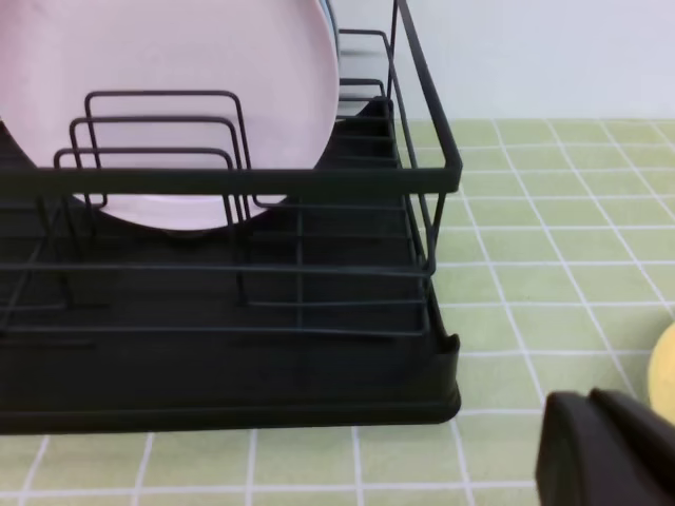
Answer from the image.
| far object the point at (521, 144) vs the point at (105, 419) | the point at (521, 144) |
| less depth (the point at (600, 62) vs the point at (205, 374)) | the point at (205, 374) |
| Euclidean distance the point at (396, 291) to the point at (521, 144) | 240 mm |
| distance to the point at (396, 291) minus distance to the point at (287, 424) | 66 mm |
